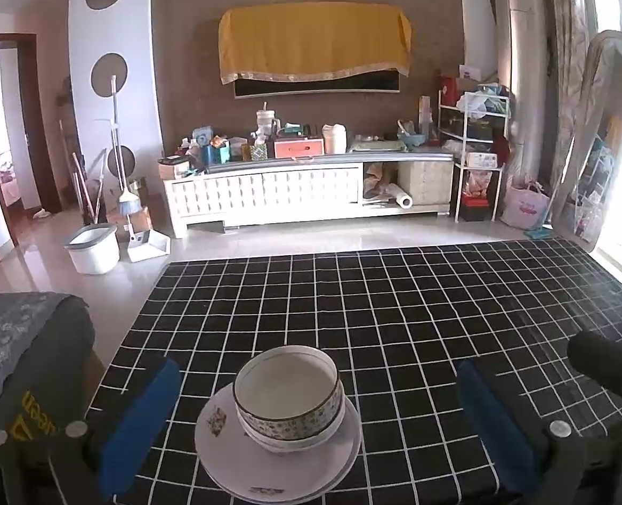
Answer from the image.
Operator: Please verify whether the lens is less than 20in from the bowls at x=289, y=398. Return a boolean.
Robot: true
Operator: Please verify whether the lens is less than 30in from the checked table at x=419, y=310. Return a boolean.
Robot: true
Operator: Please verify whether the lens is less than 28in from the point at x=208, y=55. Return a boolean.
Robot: false
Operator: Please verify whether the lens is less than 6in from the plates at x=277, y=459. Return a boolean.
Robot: false
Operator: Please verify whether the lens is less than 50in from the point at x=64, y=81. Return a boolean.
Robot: false
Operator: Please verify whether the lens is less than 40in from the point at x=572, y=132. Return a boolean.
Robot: false
